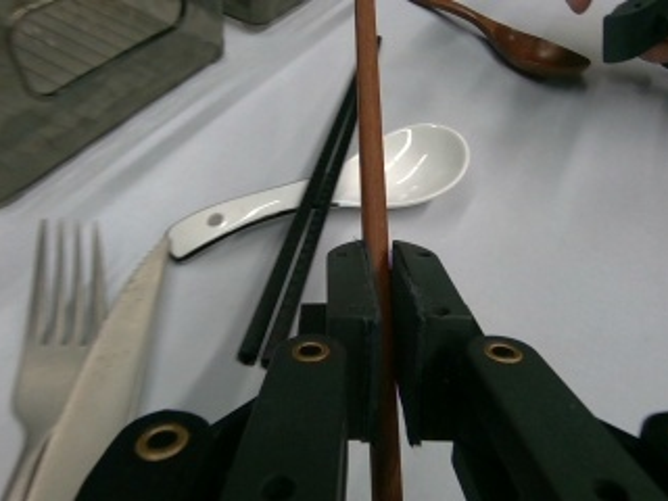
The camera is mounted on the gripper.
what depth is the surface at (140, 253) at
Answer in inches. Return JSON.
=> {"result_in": 6.8}
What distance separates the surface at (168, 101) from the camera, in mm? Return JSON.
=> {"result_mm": 226}
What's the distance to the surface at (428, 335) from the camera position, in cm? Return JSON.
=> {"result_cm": 7.6}
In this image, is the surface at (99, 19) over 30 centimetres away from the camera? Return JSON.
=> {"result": false}
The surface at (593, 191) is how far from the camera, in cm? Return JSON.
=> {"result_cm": 23.6}
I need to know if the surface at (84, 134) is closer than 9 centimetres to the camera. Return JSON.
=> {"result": false}
